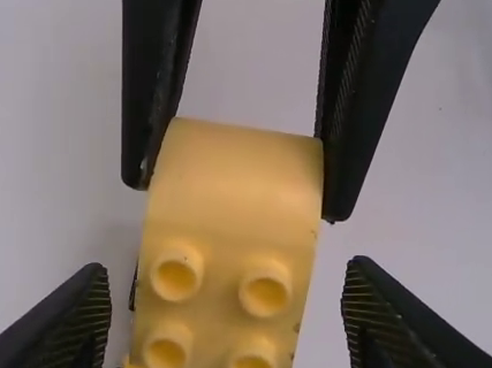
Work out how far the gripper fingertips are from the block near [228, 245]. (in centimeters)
2 cm

